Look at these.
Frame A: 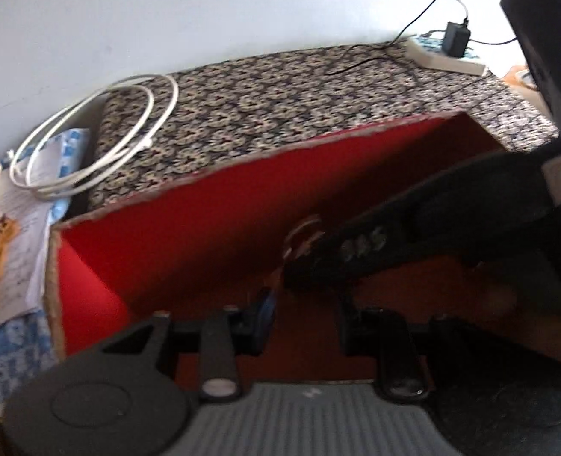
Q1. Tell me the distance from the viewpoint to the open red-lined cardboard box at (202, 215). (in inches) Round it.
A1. 7

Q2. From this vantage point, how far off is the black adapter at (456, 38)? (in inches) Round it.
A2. 17

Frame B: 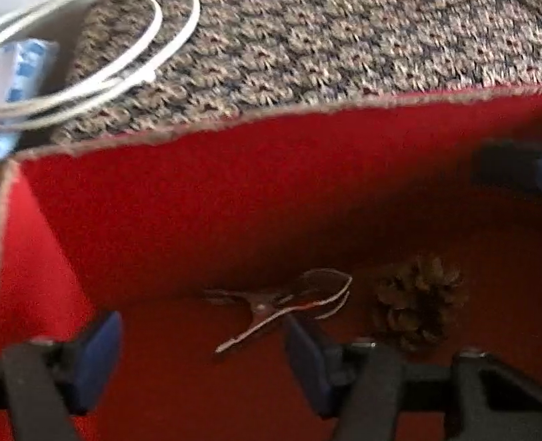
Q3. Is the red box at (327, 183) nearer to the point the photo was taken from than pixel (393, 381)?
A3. no

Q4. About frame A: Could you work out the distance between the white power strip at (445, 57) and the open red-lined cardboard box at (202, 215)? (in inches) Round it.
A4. 21

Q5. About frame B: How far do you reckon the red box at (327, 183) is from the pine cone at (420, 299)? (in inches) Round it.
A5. 3

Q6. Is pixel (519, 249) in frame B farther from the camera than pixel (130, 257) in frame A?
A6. yes

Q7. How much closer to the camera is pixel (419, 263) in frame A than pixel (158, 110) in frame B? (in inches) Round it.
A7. 5

